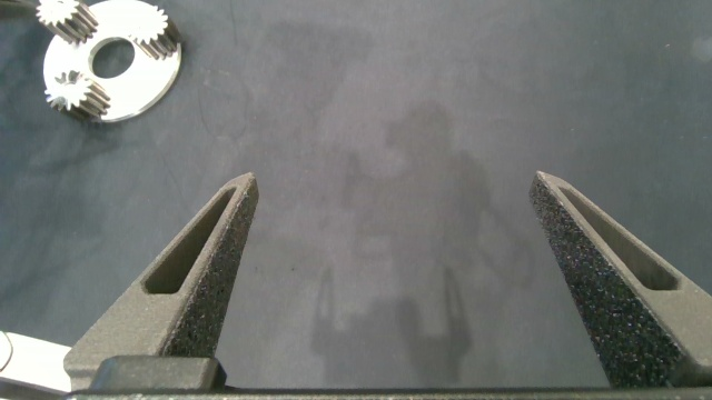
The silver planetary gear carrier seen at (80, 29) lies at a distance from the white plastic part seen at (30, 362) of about 32.0 cm.
